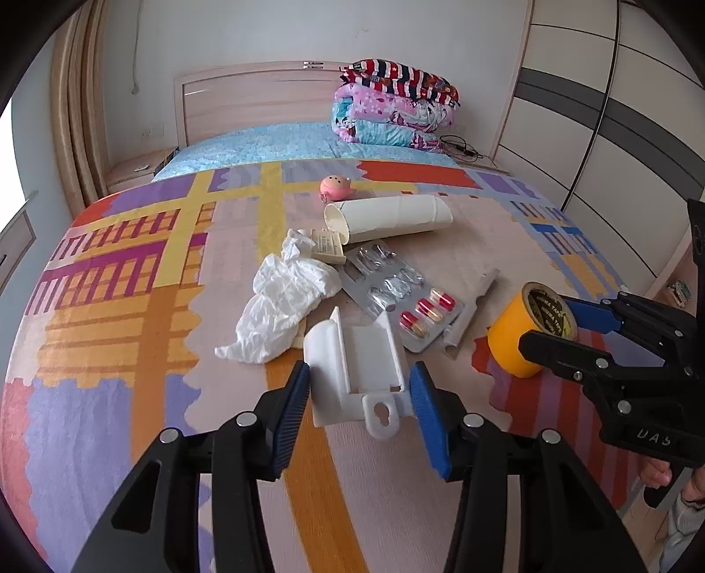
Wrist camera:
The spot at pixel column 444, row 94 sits 1117 mm from the camera.
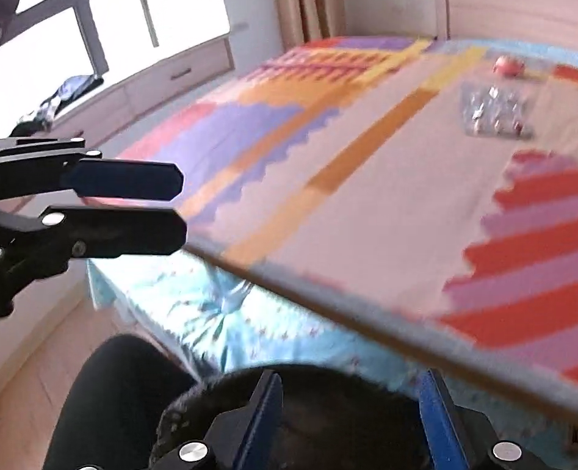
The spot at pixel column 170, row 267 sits 694 mm from the camera.
